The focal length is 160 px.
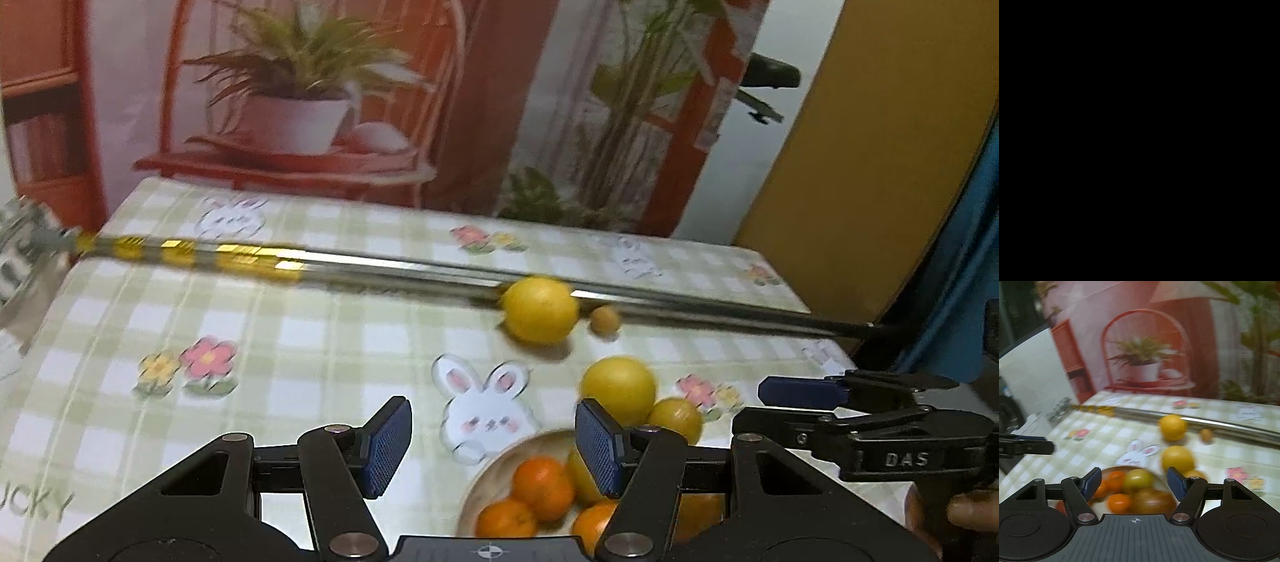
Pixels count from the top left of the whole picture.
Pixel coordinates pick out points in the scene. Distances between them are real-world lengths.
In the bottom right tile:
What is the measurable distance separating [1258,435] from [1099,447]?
0.36 metres

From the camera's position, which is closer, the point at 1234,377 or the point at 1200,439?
the point at 1200,439

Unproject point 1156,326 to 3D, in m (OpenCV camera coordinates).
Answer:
(0.069, -0.369, 0.551)

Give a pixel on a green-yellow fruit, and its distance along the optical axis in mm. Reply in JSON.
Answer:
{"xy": [1138, 479], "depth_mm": 227}

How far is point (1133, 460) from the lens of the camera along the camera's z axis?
12.69 inches

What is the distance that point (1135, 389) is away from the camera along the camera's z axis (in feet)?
2.56

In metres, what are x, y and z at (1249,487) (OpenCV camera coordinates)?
(0.180, 0.104, 0.203)

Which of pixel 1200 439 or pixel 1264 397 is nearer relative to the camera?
pixel 1200 439

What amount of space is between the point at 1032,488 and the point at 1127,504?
16.9cm

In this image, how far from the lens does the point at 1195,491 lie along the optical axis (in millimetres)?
79

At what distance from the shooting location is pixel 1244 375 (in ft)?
1.67

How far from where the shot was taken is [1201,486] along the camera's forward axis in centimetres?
8.4

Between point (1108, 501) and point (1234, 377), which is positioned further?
point (1234, 377)

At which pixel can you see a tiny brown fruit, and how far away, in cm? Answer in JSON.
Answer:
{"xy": [1205, 434], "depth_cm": 30.5}

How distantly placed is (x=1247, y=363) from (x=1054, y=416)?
2.679ft

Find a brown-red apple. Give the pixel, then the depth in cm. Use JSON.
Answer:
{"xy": [1152, 501], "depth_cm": 17.4}

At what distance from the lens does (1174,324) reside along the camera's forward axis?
20.41 inches

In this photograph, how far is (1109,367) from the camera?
0.76 metres

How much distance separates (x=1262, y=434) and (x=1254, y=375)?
1.199 feet

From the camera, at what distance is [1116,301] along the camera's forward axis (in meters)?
0.53
